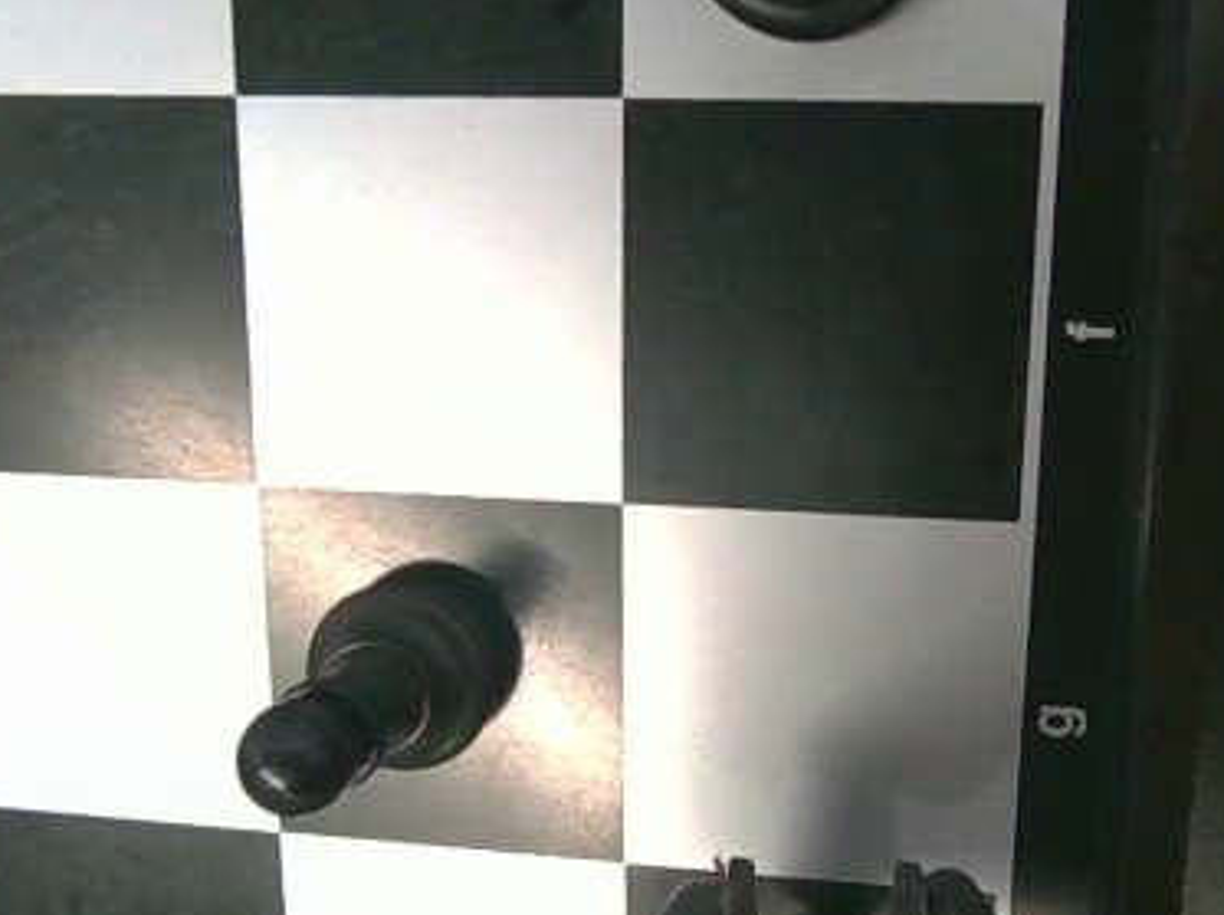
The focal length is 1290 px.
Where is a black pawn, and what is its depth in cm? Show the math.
Location: (415, 657)
Endpoints: (328, 615), (416, 769)
Span in pixels = √((416 - 328)² + (769 - 615)²) = 177 px
True span ≈ 1.5 cm
Distance from the camera = focal length · true span / span in pixels = 1290 · 1.5 / 177 = 10.9 cm
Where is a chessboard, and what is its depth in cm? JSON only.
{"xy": [283, 198], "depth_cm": 10.2}
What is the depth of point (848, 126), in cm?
9.6
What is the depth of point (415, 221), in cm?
10.1
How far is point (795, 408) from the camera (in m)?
0.10
